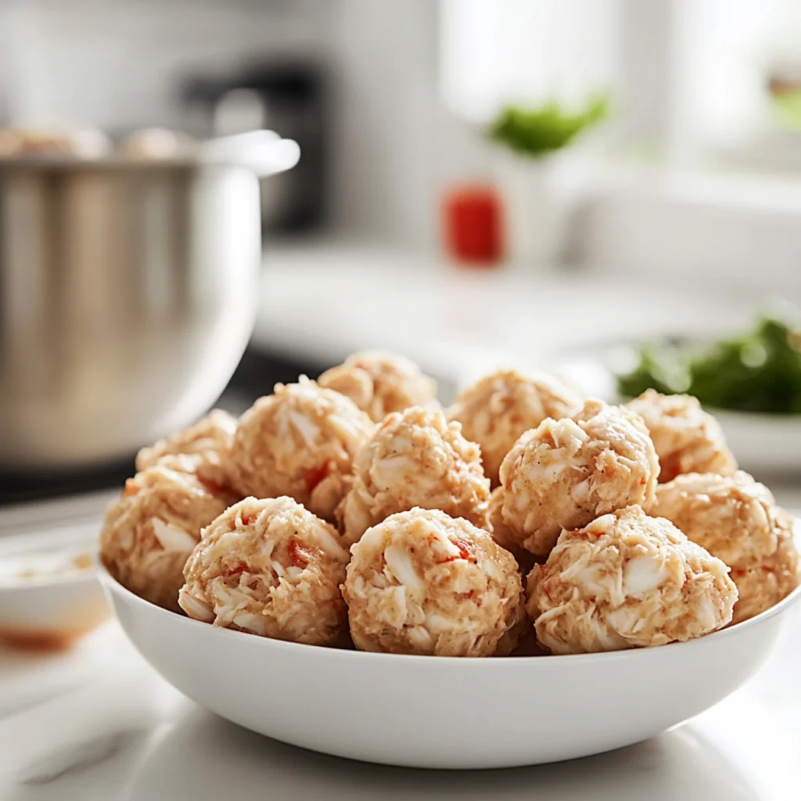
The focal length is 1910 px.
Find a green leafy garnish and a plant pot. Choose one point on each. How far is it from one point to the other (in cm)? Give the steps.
Green leafy garnish: pixel (545, 126), depth: about 156.2 cm
Plant pot: pixel (534, 207), depth: about 160.5 cm
Difference across the image: about 6.3 cm
Depth difference = 160.5 - 156.2 = 4.3 cm
Straight-line distance = sqrt(difference across the image^2 + depth difference^2) = sqrt(6.3^2 + 4.3^2) = 7.6 cm
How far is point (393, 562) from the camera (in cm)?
74.0
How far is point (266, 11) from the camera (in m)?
1.89
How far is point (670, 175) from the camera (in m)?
1.61
